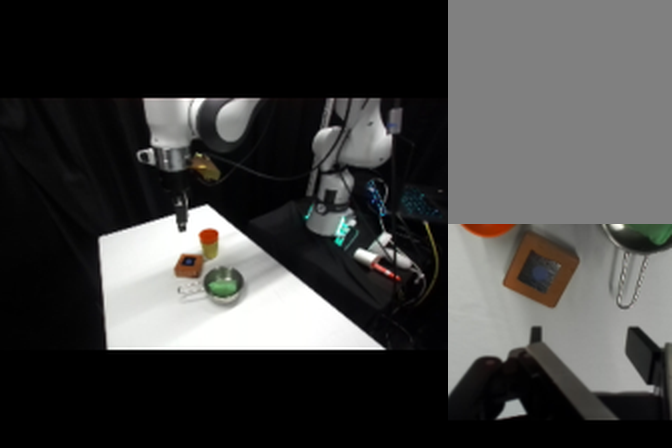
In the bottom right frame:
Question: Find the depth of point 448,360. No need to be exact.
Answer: Point 448,360 sits about 44 centimetres away.

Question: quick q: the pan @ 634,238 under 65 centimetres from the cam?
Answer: Yes.

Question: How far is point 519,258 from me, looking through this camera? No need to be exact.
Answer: Close to 31 centimetres.

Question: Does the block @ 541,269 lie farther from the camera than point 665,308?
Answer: No.

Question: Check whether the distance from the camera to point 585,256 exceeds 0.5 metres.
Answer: No.

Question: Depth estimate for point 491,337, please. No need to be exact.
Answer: Roughly 42 centimetres.

